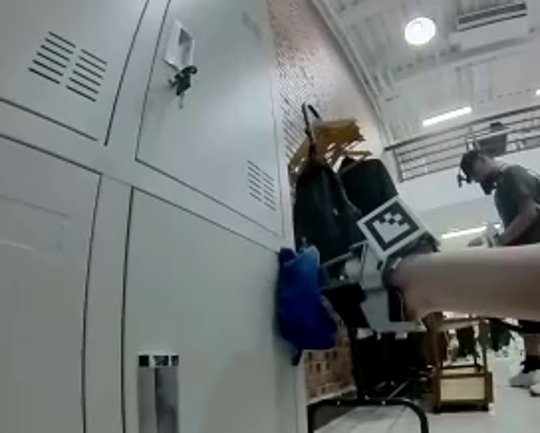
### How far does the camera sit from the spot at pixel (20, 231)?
The distance from the camera to the spot at pixel (20, 231) is 0.169 m.

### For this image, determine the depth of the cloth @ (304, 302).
From the viewpoint of this photo, the cloth @ (304, 302) is 0.383 m away.

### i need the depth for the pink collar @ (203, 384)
This image doesn't seem to have a pink collar in it.

